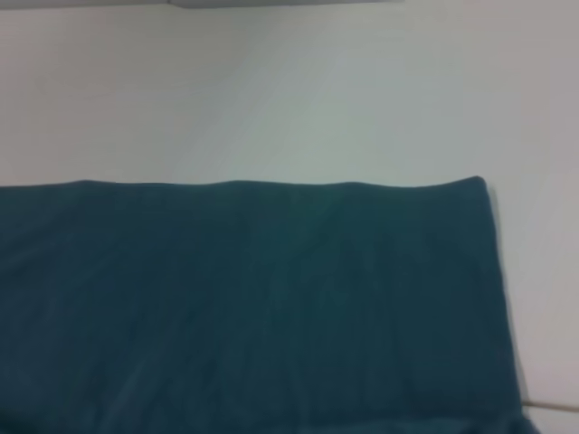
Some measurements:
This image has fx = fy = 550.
### Estimate depth: the surface at [230, 130]. No need to be exact.
About 56 centimetres.

### Tell me how far into the scene the surface at [300, 329] sits, measured from the camera. No need to be exact.
About 36 centimetres.

### Can you tell how far the surface at [485, 75] is from the camera? No need to be exact.
About 57 centimetres.

### What's the range from the camera to the surface at [365, 180]? No need to be exact.
About 47 centimetres.

### As seen in the photo, which lies farther from the camera: the surface at [441, 229] or the surface at [494, 122]?
The surface at [494, 122].

### For this image, determine the depth of the surface at [497, 139]. No need to be exact.
About 49 centimetres.

### How far is the surface at [365, 180] located from the surface at [300, 329]? No need to be exact.
About 16 centimetres.

### Please determine how far apart the surface at [494, 122] and the surface at [230, 130] are. No need to be exact.
About 26 centimetres.

